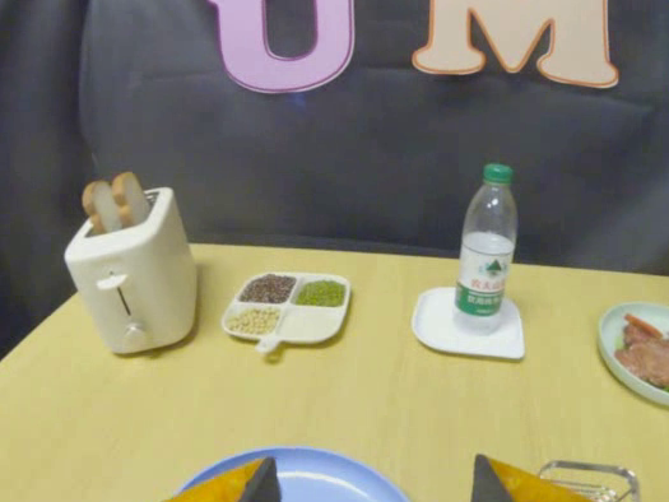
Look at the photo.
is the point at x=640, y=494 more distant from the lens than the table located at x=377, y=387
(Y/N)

N.

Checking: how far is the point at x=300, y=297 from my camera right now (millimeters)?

Approx. 572 mm.

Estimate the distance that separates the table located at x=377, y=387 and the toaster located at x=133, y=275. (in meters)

Approx. 0.311 m.

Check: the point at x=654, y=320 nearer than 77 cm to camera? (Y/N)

Y.

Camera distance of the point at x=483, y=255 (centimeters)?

Approx. 44.5 cm.

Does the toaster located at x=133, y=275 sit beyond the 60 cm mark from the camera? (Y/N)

N.

